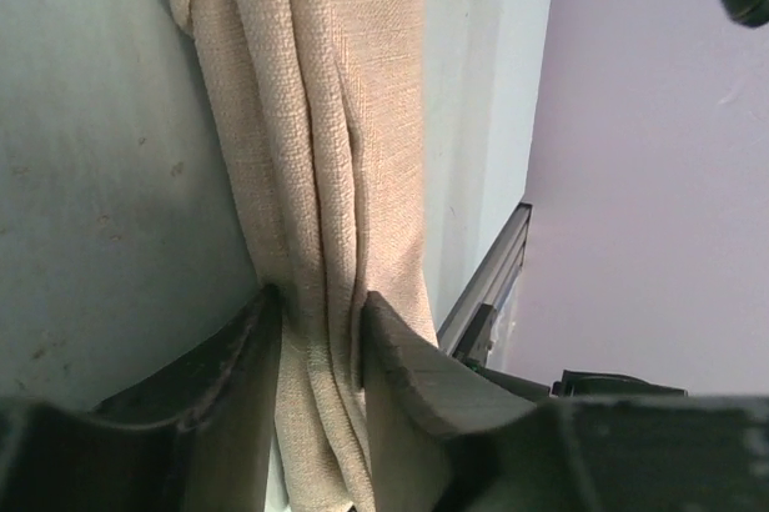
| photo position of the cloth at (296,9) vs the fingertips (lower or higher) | higher |
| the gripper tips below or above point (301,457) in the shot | above |
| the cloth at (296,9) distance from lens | 11 centimetres |
